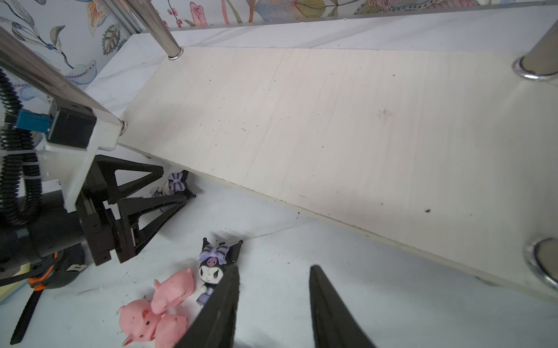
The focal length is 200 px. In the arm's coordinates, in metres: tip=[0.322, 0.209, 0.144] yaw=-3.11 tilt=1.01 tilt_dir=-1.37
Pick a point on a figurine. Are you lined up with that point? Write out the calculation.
Figurine: pixel (177, 288)
Going straight down, the gripper lands at: (302, 278)
Gap right in the picture ≈ -0.132 m
Gap up in the picture ≈ -0.007 m
Picture right, in the arm's axes = (cos(yaw), sin(yaw)) = (cos(-3.11), sin(-3.11)) = (-1.000, -0.032)
Picture up, in the arm's axes = (-sin(yaw), cos(yaw)) = (0.032, -1.000)
Move = gap right × picture right + gap up × picture up = -0.132 × (-1.000, -0.032) + (-0.007) × (0.032, -1.000) = (0.132, 0.011) m
Target = tip + move = (0.322, 0.209) + (0.132, 0.011) = (0.454, 0.220) m
Distance to move = √(0.132² + 0.011²) = 0.132 m
Lined up (within 0.02 m)? 0.132 ≥ 0.02, so no
